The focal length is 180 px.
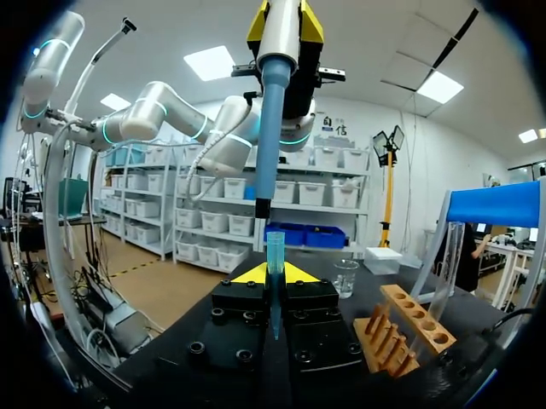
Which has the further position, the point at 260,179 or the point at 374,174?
the point at 374,174

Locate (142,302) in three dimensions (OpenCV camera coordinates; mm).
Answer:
(-1172, 907, 1038)

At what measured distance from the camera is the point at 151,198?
9.006ft

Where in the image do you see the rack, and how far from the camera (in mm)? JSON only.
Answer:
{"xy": [401, 328], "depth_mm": 203}

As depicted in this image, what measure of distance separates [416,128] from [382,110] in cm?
70.3

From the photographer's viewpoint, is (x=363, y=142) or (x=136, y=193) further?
(x=136, y=193)

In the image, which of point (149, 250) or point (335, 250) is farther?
point (149, 250)

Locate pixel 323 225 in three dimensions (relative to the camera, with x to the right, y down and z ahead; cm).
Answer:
(63.2, 35.4, 234.7)

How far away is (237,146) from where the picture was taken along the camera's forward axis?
0.350 metres

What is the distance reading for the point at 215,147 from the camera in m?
0.331

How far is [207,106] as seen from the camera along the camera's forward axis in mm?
2701

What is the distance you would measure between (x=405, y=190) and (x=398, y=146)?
3.013 feet

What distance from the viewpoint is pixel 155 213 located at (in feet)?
8.164

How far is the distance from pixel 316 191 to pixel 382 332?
1.695 metres

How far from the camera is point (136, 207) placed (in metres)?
2.253

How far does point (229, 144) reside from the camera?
0.340 metres

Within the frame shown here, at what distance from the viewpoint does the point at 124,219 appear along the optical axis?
248.2 centimetres

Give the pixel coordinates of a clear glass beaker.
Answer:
(345, 277)

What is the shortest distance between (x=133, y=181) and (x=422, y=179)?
4.649 metres
